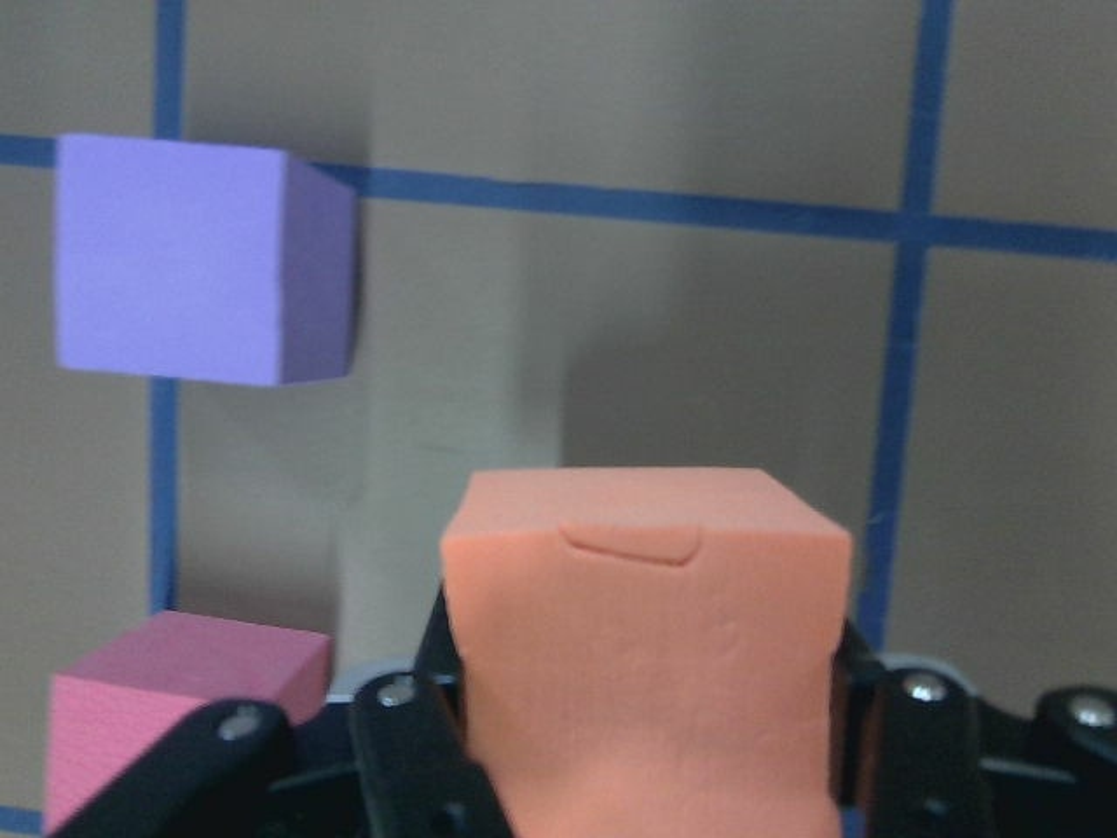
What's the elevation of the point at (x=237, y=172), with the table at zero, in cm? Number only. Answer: 6.1
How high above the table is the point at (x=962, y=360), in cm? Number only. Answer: 0.0
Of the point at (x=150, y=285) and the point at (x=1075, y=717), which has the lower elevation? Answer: point at (x=150, y=285)
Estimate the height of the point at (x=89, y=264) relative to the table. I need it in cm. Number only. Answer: 6.1
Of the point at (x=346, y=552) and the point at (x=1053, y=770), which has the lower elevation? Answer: point at (x=346, y=552)
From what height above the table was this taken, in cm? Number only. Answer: 26.4
